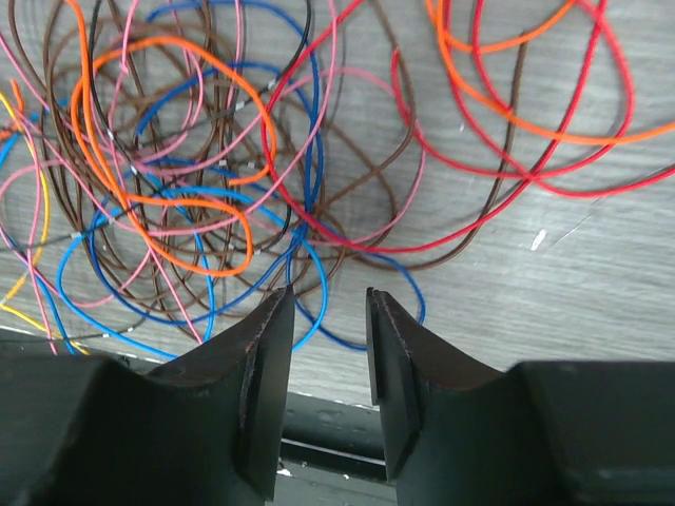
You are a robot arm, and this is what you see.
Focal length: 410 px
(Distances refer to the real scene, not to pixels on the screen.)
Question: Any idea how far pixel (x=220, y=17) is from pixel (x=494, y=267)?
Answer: 5.7 inches

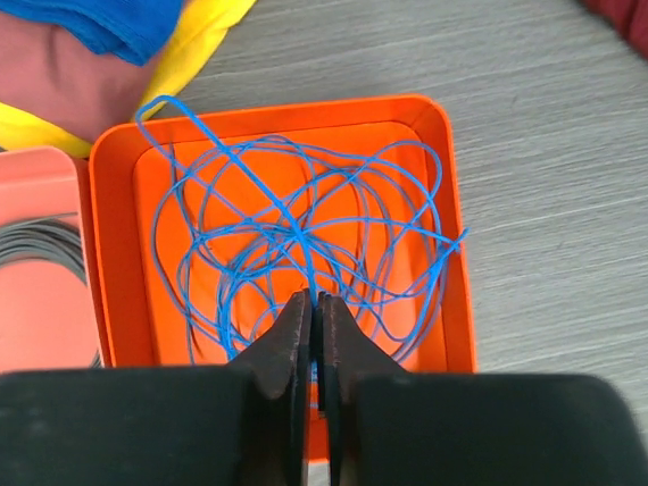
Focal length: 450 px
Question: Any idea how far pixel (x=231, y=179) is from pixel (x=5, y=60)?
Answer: 4.8 inches

